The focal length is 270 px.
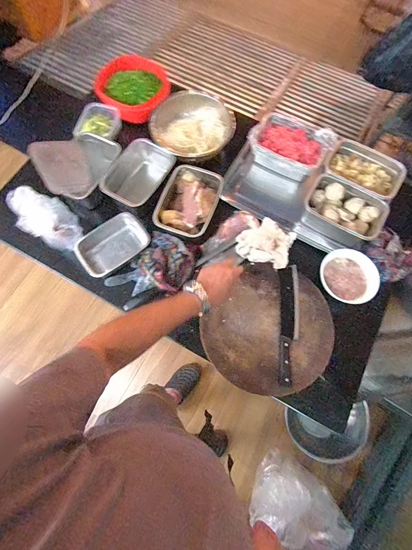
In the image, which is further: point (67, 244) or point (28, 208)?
point (67, 244)

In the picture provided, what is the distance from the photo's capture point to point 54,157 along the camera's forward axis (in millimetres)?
762

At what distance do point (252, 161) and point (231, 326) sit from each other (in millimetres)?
543

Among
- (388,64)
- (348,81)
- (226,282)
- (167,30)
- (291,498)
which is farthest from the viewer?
(167,30)

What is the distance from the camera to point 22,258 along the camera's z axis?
1.477 metres

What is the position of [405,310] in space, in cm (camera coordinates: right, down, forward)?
(53.4, 9.5, 72.2)

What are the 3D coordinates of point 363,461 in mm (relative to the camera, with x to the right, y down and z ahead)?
(642, 762, 1103)

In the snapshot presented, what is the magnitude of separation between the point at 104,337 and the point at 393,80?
1.759 meters

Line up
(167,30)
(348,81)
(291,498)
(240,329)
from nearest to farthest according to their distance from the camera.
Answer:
1. (240,329)
2. (291,498)
3. (348,81)
4. (167,30)

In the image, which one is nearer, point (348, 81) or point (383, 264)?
point (383, 264)

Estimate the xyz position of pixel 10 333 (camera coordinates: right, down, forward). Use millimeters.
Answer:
(-951, 286, 1313)

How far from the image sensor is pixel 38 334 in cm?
137.1

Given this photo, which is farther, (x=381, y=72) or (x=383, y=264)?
(x=381, y=72)

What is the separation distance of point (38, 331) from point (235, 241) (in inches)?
45.78

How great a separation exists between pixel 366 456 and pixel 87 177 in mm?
1480

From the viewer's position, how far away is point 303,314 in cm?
68.8

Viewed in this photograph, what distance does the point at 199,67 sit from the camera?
2.209 metres

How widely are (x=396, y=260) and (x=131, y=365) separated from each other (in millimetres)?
1173

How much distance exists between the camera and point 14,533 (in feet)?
0.521

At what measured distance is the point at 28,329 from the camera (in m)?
1.348

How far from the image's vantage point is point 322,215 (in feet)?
2.417

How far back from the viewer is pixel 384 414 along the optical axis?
43.83 inches

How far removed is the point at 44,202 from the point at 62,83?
2.245 metres
